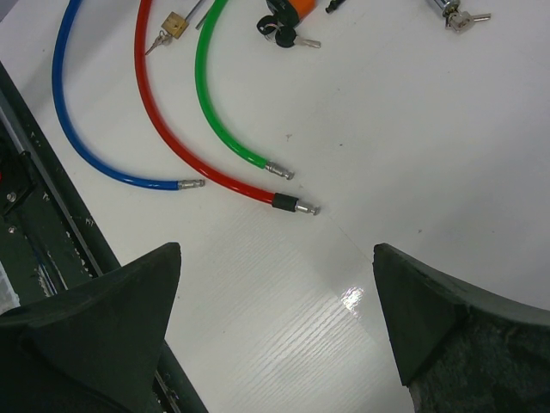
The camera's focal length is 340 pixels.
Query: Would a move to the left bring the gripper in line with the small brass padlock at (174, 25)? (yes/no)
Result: yes
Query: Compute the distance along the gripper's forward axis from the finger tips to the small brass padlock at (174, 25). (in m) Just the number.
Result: 0.398
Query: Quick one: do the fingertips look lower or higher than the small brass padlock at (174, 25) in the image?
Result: lower
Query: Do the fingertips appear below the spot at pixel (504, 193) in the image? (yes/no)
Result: yes
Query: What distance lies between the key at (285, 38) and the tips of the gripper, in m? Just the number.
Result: 0.326
